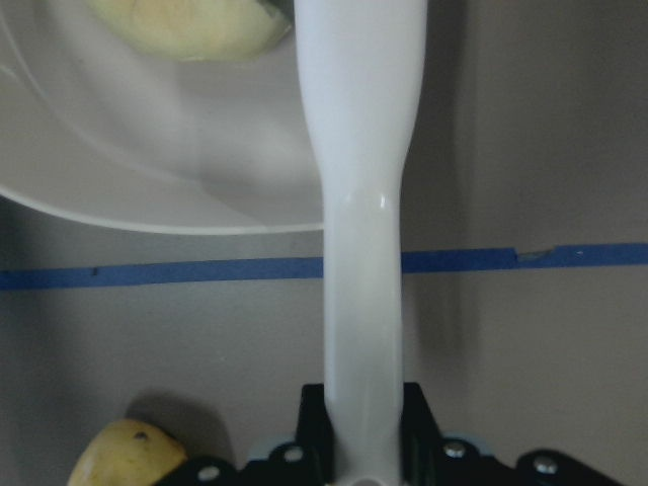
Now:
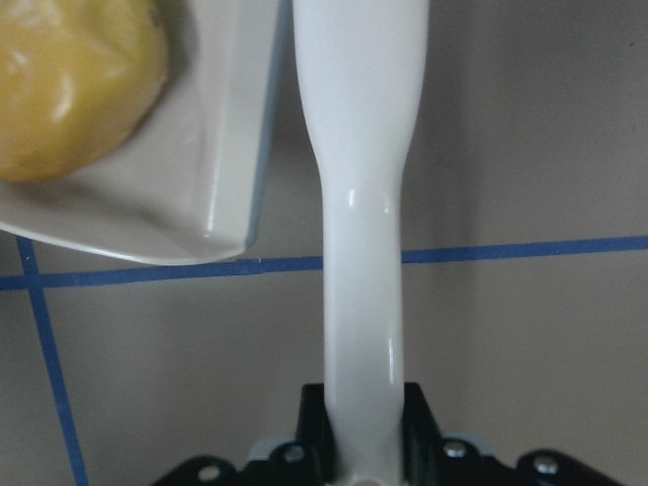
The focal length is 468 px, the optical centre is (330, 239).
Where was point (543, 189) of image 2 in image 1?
out of view
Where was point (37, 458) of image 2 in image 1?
out of view
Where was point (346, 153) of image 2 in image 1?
moved
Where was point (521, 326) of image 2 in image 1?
out of view
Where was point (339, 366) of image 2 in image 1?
moved
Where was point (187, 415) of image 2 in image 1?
out of view
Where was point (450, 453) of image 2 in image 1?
on the gripper
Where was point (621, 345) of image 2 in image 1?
out of view
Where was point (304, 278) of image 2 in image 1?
out of view
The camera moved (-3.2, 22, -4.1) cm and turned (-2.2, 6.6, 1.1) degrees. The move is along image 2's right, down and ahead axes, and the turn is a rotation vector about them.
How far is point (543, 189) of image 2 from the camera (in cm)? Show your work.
In image 1: out of view, so can't triangulate
Depth by eye ~ 31.4 cm
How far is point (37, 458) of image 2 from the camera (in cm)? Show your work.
In image 1: out of view, so can't triangulate
Depth by eye ~ 36.0 cm
